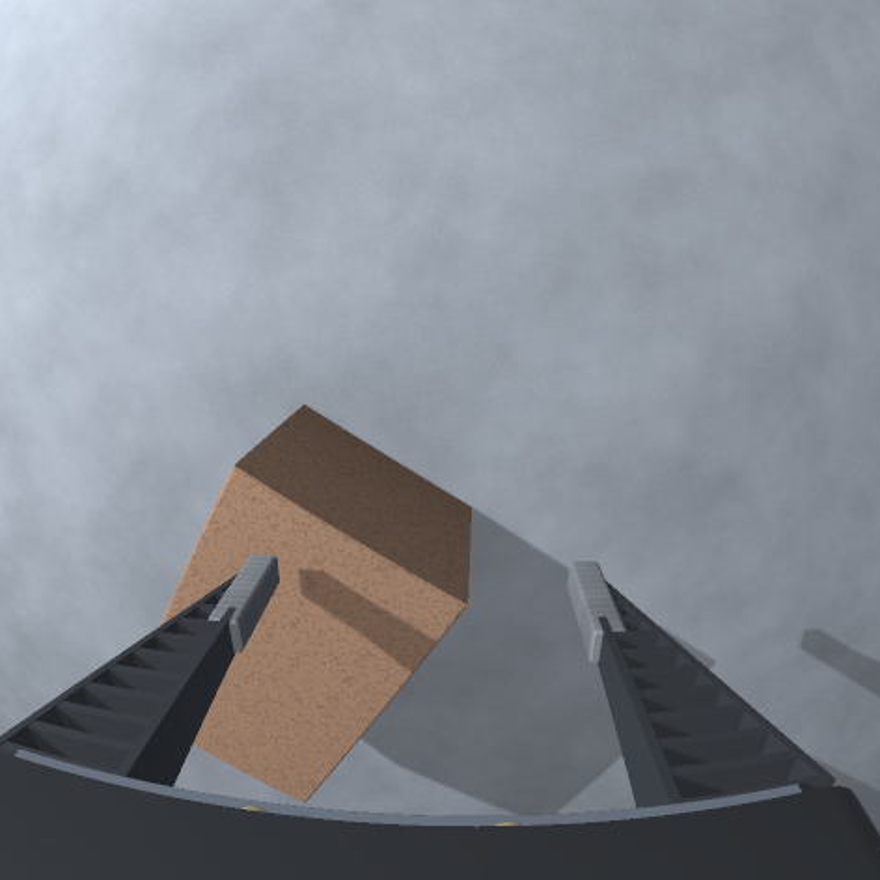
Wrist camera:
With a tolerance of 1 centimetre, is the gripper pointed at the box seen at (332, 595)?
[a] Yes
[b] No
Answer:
[b]
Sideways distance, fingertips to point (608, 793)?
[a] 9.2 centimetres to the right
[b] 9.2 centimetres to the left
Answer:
[a]
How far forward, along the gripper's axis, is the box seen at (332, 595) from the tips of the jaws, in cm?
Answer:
0.7 centimetres
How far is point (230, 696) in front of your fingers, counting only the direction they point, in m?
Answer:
0.008 metres
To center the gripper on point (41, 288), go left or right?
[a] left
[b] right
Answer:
[a]
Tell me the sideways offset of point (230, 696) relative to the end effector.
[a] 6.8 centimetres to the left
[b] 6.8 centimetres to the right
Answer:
[a]
